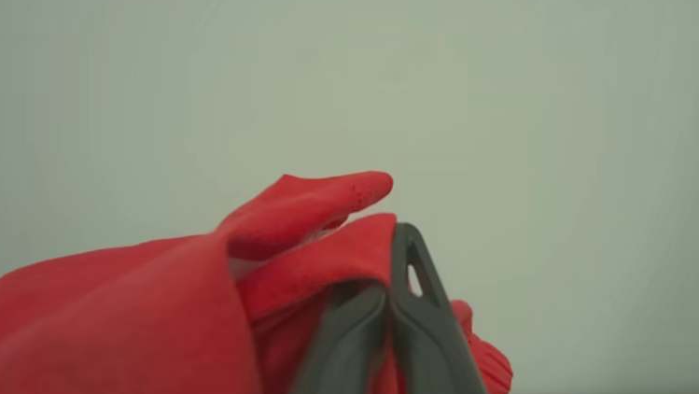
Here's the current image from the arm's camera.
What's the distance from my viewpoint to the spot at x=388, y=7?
Estimated at 16.4 inches.
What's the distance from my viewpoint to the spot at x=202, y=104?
Estimated at 17.3 inches.
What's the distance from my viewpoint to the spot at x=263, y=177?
Estimated at 18.1 inches.
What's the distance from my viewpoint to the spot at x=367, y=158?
Estimated at 18.1 inches.
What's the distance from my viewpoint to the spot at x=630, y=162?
Estimated at 18.3 inches.
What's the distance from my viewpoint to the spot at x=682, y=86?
Estimated at 17.2 inches.
